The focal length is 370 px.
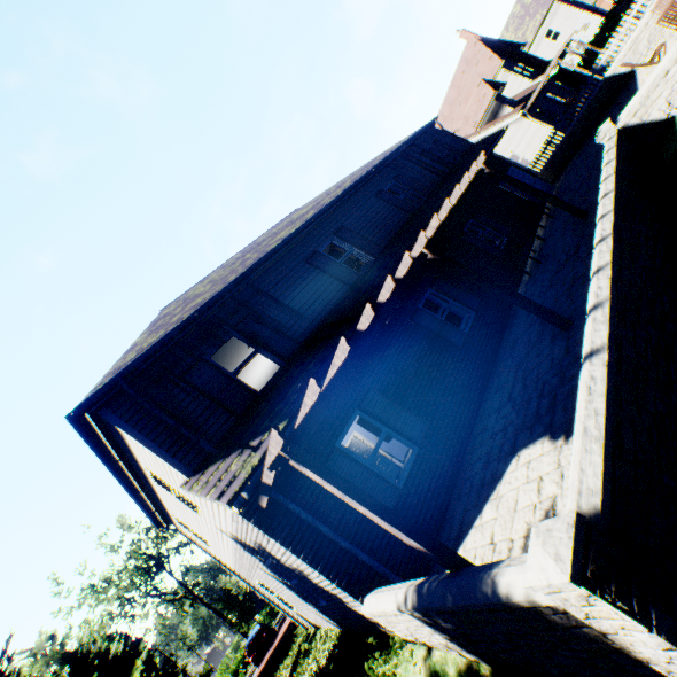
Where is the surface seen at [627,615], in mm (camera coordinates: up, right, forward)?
(-1584, 1649, 2169)

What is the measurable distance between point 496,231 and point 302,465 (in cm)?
1335

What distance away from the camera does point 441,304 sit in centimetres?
1174

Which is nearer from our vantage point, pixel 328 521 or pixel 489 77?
pixel 328 521

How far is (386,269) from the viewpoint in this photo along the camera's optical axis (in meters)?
10.3

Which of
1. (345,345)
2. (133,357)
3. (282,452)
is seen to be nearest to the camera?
(282,452)

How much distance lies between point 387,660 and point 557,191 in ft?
57.3

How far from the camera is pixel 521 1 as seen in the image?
141 feet

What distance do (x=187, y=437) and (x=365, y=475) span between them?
141 inches

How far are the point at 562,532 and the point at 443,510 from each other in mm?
5535

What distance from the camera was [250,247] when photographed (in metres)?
16.4

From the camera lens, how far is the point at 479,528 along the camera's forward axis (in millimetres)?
5798

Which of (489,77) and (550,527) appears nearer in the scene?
(550,527)

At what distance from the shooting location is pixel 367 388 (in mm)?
8716

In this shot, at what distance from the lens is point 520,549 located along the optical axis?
4.53 m

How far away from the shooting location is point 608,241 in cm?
497

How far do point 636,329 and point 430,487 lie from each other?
5.07 meters

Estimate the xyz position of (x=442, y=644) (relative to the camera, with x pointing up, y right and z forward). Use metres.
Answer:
(-4.05, 1.37, 4.99)

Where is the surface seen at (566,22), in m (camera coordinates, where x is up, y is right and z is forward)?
(34.51, 24.77, 39.49)

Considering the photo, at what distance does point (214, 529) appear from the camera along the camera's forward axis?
9.61m

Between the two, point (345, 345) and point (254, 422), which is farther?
point (254, 422)

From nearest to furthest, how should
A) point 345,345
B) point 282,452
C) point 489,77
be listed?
1. point 282,452
2. point 345,345
3. point 489,77

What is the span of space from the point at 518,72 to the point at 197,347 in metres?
36.7
